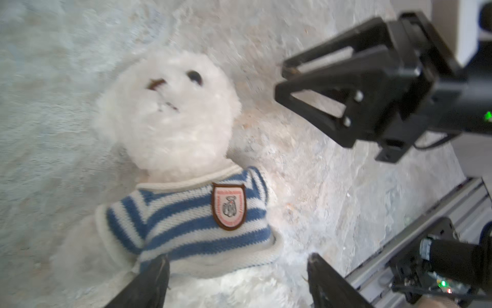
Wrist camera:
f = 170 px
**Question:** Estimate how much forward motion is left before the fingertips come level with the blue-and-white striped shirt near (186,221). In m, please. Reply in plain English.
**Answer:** Along the tool axis, the blue-and-white striped shirt near (186,221) sits beyond the tool tip by 0.040 m.

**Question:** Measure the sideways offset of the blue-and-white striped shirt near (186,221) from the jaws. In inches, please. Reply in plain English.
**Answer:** In the left-right direction, the blue-and-white striped shirt near (186,221) is displaced from the claw by 1.5 in to the left.

